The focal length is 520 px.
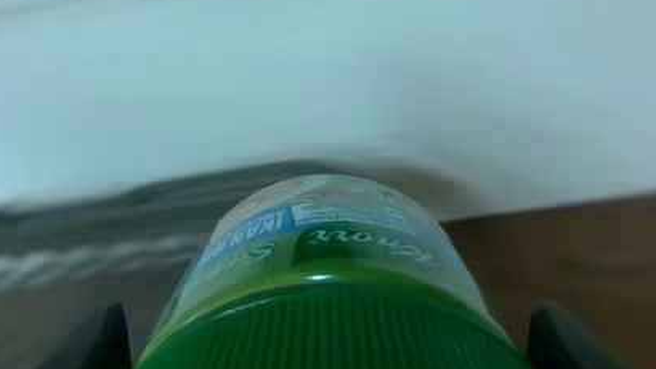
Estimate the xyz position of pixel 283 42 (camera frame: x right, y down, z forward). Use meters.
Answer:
(-0.038, -0.121, 0.439)

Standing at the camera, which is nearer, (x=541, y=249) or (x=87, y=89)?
(x=87, y=89)

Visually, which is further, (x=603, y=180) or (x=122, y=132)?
(x=603, y=180)

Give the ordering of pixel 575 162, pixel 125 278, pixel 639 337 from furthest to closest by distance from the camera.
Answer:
pixel 575 162 > pixel 639 337 > pixel 125 278

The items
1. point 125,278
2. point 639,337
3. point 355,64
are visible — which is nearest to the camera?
point 125,278

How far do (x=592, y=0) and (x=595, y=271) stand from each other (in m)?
0.288

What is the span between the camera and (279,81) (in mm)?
469

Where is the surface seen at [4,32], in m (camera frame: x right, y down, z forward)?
(-0.265, -0.124, 0.427)

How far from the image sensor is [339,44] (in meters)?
0.440

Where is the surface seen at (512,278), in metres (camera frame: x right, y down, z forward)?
(0.202, 0.102, 0.564)

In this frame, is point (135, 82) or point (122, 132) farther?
point (122, 132)

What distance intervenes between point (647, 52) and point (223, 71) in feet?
1.246

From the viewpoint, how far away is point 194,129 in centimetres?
51.1

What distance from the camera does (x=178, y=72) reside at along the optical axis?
46.0 cm

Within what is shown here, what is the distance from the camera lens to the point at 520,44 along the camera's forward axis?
0.442 m

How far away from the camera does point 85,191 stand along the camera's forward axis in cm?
57.8

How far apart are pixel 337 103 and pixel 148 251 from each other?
213 millimetres

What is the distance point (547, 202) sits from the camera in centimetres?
61.2

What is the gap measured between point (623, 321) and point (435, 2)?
364 millimetres

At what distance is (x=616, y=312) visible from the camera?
0.517 metres

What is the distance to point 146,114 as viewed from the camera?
19.46 inches

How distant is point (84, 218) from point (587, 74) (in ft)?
1.451

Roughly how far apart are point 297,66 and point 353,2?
79mm
